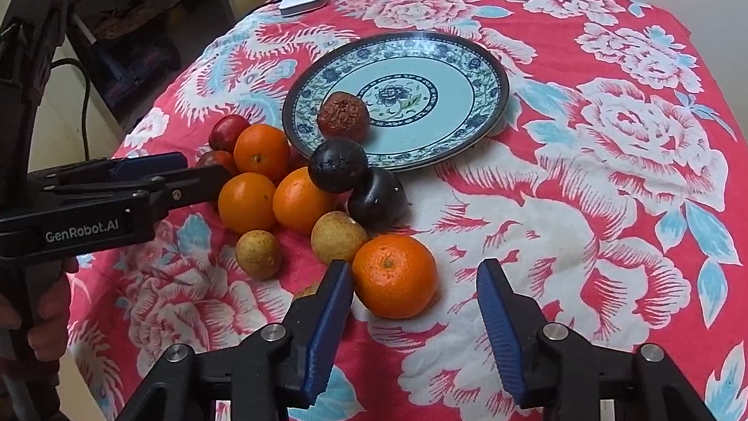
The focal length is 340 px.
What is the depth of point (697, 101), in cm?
20.4
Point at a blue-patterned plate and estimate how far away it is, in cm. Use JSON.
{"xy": [432, 93], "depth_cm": 22.1}
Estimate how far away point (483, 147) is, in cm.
19.0
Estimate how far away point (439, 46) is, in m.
0.248
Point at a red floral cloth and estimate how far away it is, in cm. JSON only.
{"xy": [615, 192], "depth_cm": 16.2}
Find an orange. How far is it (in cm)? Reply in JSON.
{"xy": [392, 269], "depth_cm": 12.1}
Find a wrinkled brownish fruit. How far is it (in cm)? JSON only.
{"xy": [344, 115], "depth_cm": 18.0}
